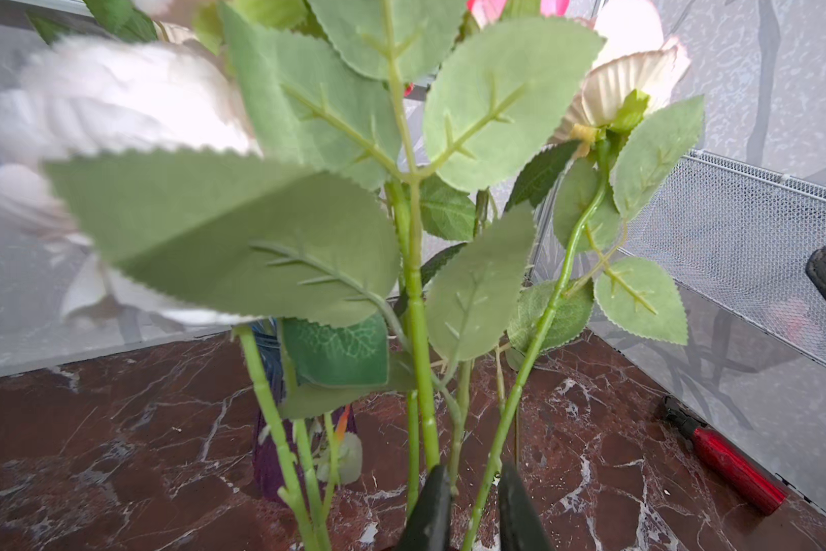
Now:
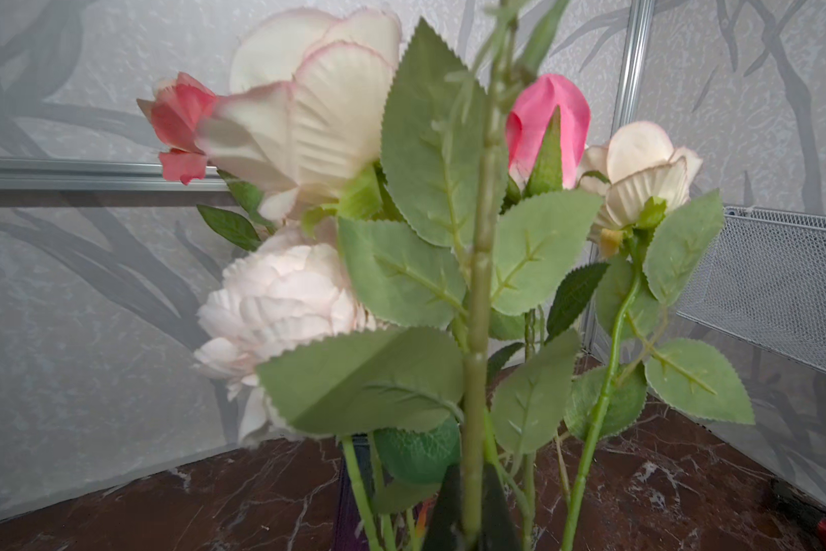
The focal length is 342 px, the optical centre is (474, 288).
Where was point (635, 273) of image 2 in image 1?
[601, 183]
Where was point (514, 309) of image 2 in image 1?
[467, 183]
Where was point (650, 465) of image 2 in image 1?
[569, 381]
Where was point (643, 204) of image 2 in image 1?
[624, 99]
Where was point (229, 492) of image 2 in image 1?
[131, 394]
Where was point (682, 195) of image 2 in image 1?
[664, 97]
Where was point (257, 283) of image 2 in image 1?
[76, 84]
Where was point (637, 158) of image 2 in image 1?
[626, 39]
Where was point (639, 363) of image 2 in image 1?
[589, 279]
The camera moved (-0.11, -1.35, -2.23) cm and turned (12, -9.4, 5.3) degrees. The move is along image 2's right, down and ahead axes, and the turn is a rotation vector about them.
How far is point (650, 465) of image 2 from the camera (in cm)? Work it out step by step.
Same point in image 1: (569, 381)
Lens distortion: small, but non-square pixels can throw off triangulation
Depth ≈ 55.6 cm
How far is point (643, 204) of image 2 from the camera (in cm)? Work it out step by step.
Same point in image 1: (624, 99)
Lens distortion: small, but non-square pixels can throw off triangulation
Depth ≈ 18.0 cm
